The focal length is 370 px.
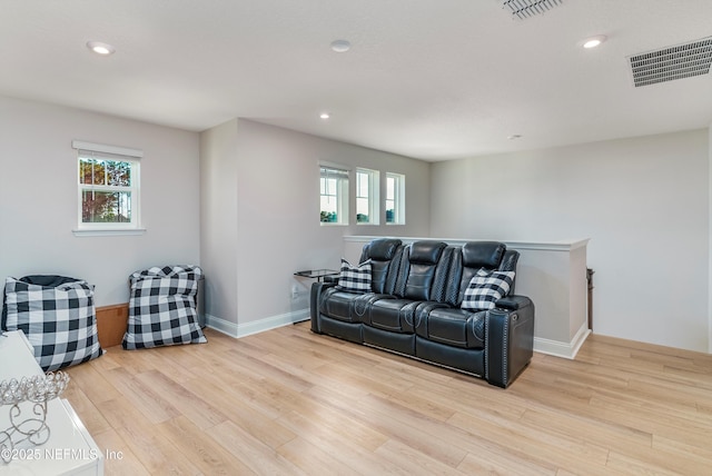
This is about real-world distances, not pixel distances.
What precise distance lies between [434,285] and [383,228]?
2316 mm

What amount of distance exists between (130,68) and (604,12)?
319 cm

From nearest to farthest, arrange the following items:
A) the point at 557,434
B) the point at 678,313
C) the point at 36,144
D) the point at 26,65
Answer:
the point at 557,434
the point at 26,65
the point at 36,144
the point at 678,313

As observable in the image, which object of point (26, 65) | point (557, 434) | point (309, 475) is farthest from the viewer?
point (26, 65)

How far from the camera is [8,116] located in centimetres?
340

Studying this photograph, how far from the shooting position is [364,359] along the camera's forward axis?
356cm

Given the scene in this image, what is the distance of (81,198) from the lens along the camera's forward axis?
3873 mm

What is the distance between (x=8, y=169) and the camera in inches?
134

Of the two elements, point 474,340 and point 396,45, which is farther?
point 474,340

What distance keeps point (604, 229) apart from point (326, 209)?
3884 millimetres

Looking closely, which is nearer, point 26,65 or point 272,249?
point 26,65

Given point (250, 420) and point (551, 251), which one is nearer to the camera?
point (250, 420)

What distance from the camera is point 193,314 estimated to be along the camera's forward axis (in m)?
4.10

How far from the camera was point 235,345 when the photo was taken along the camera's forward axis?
12.9 feet

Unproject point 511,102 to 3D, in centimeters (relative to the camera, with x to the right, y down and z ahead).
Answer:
(151, -131, 358)

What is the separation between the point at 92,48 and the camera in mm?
2467

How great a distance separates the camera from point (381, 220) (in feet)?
20.0

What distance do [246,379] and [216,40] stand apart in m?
2.55

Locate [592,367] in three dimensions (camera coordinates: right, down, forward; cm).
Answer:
(218, 120, 340)

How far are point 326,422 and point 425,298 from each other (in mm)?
1874

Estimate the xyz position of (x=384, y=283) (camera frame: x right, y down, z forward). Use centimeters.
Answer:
(33, 53, 432)

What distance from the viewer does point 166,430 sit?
229 cm

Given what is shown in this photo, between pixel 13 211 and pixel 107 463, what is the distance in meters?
2.79
